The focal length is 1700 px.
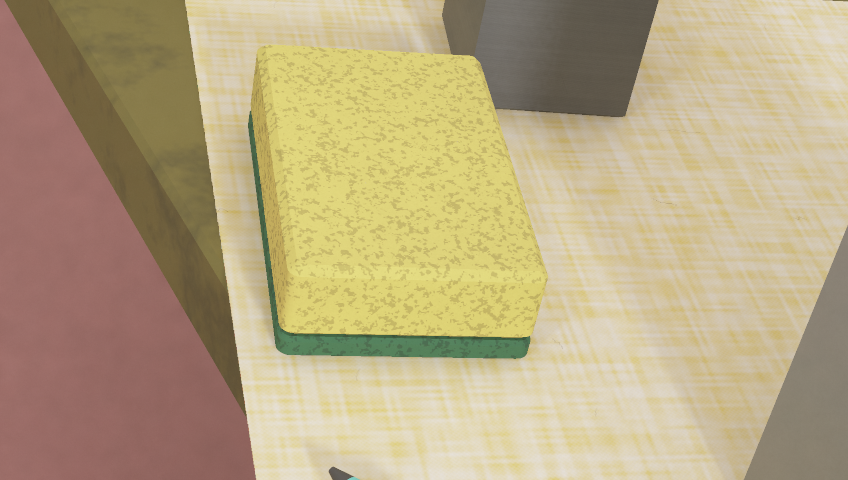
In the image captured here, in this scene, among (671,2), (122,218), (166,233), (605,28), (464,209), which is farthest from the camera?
(122,218)

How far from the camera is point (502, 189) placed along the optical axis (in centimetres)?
41.6

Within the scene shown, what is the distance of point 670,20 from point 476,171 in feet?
0.510

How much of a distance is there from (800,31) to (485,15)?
0.139m

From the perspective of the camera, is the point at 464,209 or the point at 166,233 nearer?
the point at 464,209

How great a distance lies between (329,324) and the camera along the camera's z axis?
15.42 inches

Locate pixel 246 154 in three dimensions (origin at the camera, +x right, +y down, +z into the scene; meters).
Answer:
(-0.048, -0.023, 0.456)

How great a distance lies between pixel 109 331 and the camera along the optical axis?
5.502 feet

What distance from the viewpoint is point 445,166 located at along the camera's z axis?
16.54 inches

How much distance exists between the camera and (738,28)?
1.816 ft

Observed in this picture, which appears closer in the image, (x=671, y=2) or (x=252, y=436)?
(x=252, y=436)

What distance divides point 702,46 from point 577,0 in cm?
8.4

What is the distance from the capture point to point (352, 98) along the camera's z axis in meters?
0.437

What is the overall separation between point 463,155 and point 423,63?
41mm

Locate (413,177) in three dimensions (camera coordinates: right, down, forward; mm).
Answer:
(-3, -15, 414)

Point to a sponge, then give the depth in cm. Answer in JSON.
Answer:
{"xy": [389, 207], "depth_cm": 40.3}

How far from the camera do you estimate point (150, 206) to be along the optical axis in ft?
1.490

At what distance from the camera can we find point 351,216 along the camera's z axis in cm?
39.8
